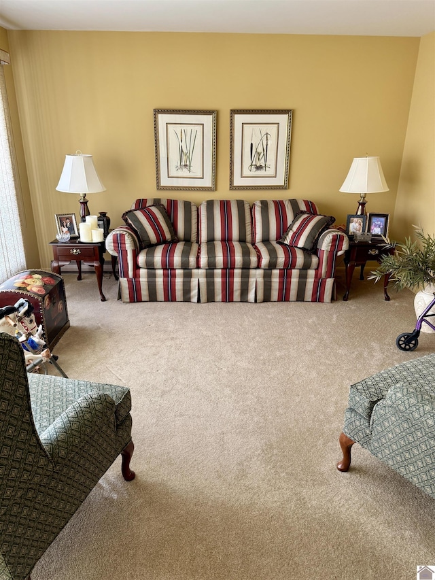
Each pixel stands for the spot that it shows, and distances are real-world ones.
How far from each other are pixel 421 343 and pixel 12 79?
4507mm

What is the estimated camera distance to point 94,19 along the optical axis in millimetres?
3838

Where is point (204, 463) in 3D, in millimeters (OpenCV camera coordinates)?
(-63, 871, 2174)

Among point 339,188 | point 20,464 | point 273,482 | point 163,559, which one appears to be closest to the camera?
point 20,464

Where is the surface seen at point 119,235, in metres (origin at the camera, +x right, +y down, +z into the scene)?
(-0.89, -0.49, 3.92)

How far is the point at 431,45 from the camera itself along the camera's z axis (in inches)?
162

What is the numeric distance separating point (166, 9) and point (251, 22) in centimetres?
81

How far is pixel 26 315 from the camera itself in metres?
2.65

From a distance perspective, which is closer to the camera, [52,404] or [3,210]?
[52,404]

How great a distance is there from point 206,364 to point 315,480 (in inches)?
46.6

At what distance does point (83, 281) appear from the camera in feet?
15.4

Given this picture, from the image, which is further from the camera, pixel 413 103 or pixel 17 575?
pixel 413 103

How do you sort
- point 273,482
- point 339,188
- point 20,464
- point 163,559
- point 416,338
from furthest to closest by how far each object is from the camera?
1. point 339,188
2. point 416,338
3. point 273,482
4. point 163,559
5. point 20,464

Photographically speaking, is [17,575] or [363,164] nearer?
[17,575]

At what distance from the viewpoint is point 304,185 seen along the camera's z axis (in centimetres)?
476

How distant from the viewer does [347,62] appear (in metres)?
4.36

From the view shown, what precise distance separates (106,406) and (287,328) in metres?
2.16

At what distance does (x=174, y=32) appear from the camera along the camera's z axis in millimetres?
4207

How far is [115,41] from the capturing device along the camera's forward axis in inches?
166

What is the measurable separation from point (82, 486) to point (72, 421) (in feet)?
0.87

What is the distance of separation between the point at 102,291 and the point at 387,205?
326cm

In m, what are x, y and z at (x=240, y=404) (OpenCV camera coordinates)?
(0.14, 0.69, 2.62)

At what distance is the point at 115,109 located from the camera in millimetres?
4449
